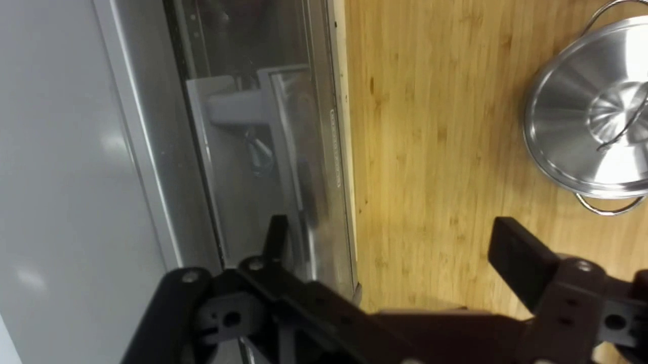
Who's farther from the camera here, the wooden table located at (420, 151) or the point at (595, 277)? Reply in plain English. -> The wooden table located at (420, 151).
Which is nearer in depth, the point at (466, 87) or the point at (462, 341)? Reply in plain English. -> That's the point at (462, 341).
How far is the point at (632, 207) from me, looking through this camera? Reply in plain English. -> The depth is 28 cm.
